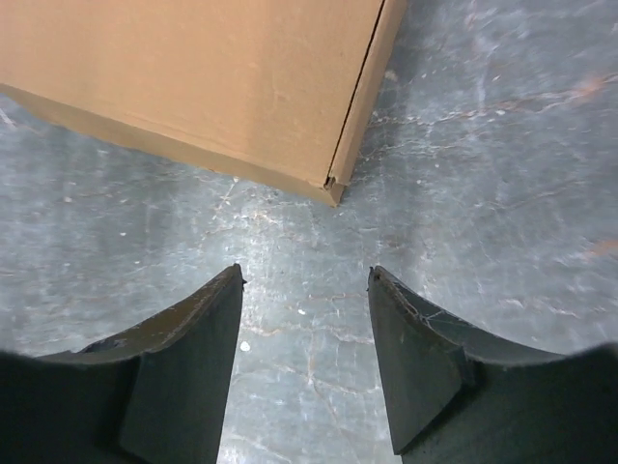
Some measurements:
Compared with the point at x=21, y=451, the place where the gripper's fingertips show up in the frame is higher.
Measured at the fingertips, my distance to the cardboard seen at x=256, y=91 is 11.8 cm.
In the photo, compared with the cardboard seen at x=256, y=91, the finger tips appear lower.
